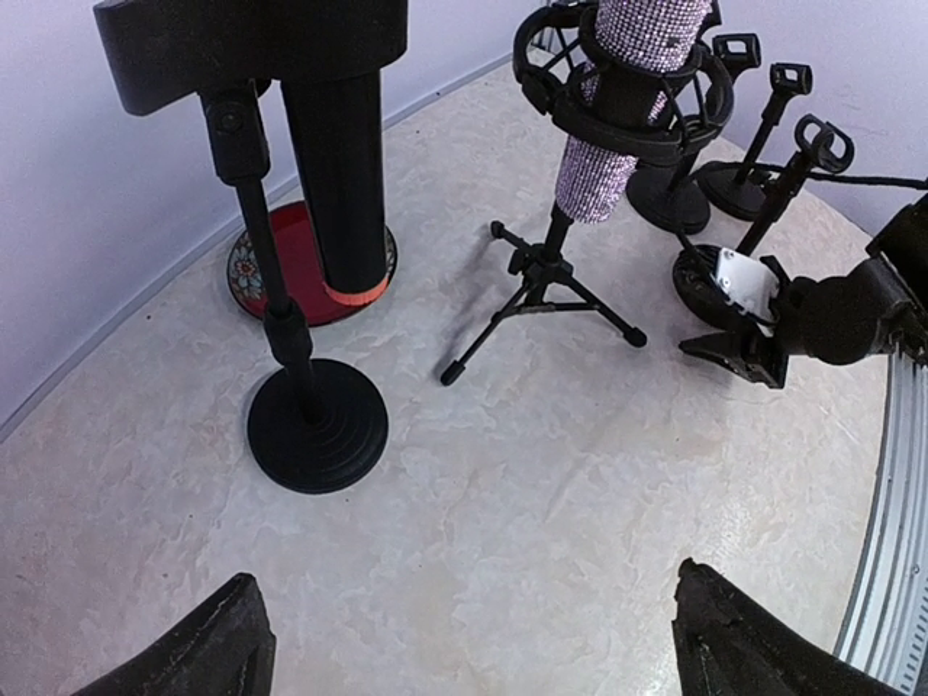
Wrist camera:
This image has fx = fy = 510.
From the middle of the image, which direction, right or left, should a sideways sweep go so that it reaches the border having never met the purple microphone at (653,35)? left
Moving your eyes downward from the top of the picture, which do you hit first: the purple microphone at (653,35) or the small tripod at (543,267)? the purple microphone
